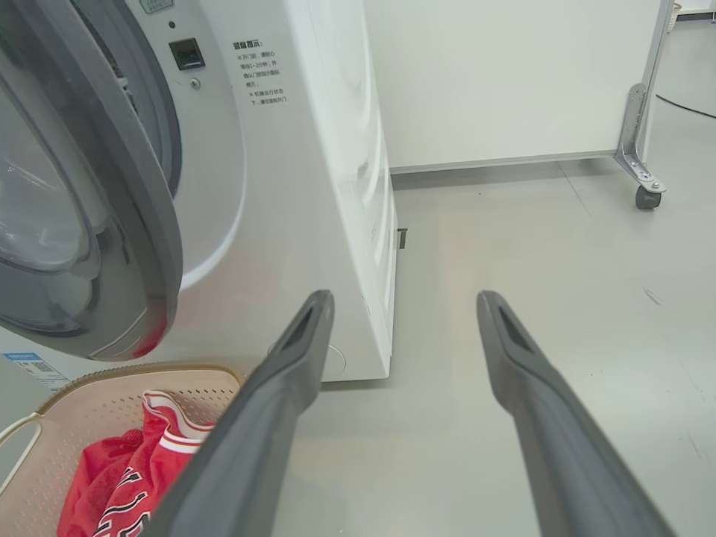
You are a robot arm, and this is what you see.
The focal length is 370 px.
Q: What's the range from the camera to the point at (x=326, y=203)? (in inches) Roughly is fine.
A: 13 inches
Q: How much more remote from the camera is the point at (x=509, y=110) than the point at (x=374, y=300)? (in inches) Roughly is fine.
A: 14 inches
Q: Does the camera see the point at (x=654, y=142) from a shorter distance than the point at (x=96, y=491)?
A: nope
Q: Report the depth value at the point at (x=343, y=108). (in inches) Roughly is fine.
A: 15 inches
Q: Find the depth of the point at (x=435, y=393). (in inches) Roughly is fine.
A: 19 inches
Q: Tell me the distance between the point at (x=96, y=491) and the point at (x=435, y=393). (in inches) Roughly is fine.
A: 16 inches
